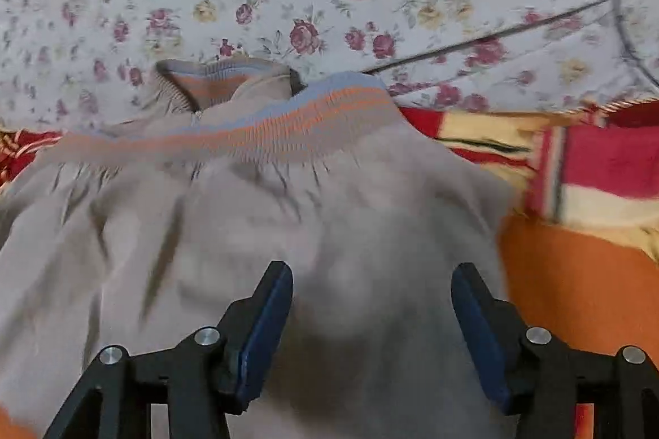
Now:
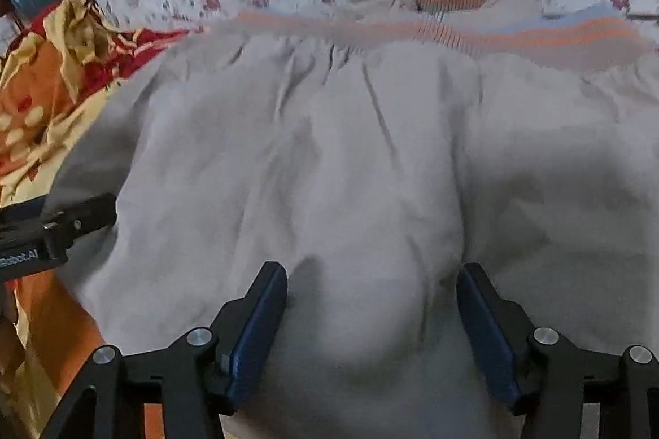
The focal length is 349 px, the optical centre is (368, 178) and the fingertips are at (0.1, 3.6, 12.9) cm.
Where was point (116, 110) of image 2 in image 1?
out of view
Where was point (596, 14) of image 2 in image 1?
[331, 87]
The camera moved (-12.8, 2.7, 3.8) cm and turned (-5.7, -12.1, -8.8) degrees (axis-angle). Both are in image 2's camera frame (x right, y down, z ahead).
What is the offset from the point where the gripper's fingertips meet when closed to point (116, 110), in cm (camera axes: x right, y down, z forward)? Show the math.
In image 1: out of view, so can't triangulate
Estimated depth: about 19.6 cm
Right of the camera: about -17.9 cm
Down from the camera: about -4.8 cm
From the fingertips = (right, down, depth) - fingertips = (-17.9, -4.8, 19.6) - (0.1, 3.6, 12.9) = (-18.0, -8.4, 6.7) cm
Would the fingertips close on that exact spot? no
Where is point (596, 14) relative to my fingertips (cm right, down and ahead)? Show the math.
In image 1: (331, 87)
Lens distortion: too large to triangulate
Estimated depth: about 18.5 cm
Right of the camera: about 15.9 cm
Down from the camera: about -11.4 cm
From the fingertips = (right, down, depth) - fingertips = (15.9, -11.4, 18.5) - (0.1, 3.6, 12.9) = (15.8, -15.0, 5.6) cm
Would the fingertips close on that exact spot? no
